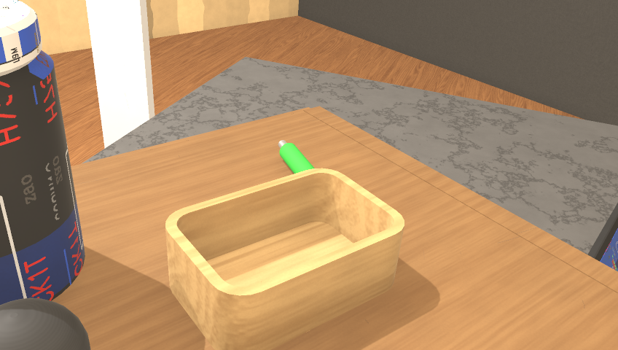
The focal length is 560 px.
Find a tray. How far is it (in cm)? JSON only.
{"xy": [278, 244], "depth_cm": 27.5}
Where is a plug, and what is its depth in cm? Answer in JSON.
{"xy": [294, 157], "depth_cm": 33.7}
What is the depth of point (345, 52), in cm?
350.6
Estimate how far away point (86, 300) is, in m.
0.237
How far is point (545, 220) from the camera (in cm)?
85.9
